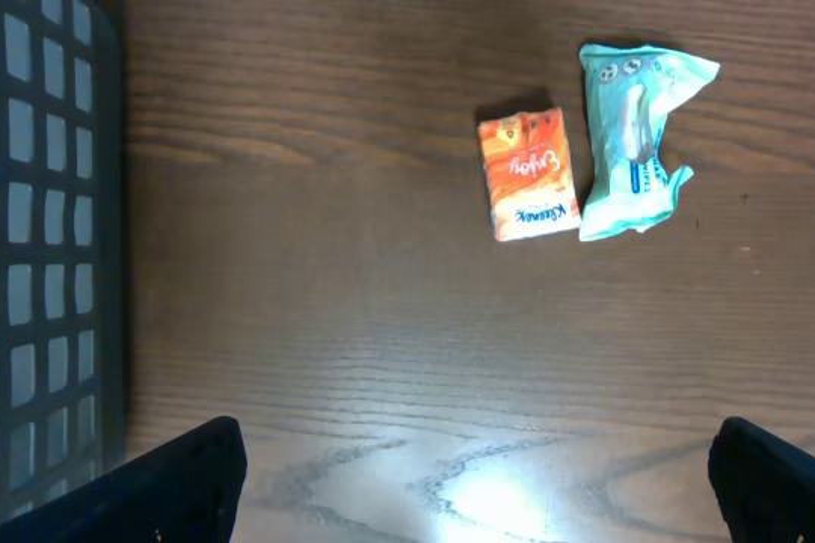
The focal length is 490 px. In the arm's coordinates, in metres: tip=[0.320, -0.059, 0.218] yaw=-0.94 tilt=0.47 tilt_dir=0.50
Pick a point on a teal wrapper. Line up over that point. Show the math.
Teal wrapper: pixel (636, 139)
Going straight down, the gripper lands at: (450, 326)
Gap right in the picture ≈ 0.106 m
Gap up in the picture ≈ 0.115 m
Picture right, in the arm's axes = (cos(yaw), sin(yaw)) = (cos(-0.94), sin(-0.94)) = (0.590, -0.808)
Picture up, in the arm's axes = (-sin(yaw), cos(yaw)) = (0.808, 0.590)
Move = gap right × picture right + gap up × picture up = 0.106 × (0.590, -0.808) + 0.115 × (0.808, 0.590) = (0.155, -0.018) m
New position = tip + move = (0.320, -0.059) + (0.155, -0.018) = (0.475, -0.077) m
Length of the move = √(0.155² + (-0.018)²) = 0.156 m
Already lined up (within 0.02 m)? 0.156 ≥ 0.02, so no
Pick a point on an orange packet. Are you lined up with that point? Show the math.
Orange packet: pixel (527, 172)
Going straight down, the gripper lands at: (450, 326)
Gap right in the picture ≈ 0.043 m
Gap up in the picture ≈ 0.095 m
Picture right, in the arm's axes = (cos(yaw), sin(yaw)) = (cos(-0.94), sin(-0.94)) = (0.590, -0.808)
Picture up, in the arm's axes = (-sin(yaw), cos(yaw)) = (0.808, 0.590)
Move = gap right × picture right + gap up × picture up = 0.043 × (0.590, -0.808) + 0.095 × (0.808, 0.590) = (0.102, 0.021) m
New position = tip + move = (0.320, -0.059) + (0.102, 0.021) = (0.422, -0.038) m
Length of the move = √(0.102² + 0.021²) = 0.104 m
Lined up (within 0.02 m)? 0.104 ≥ 0.02, so no
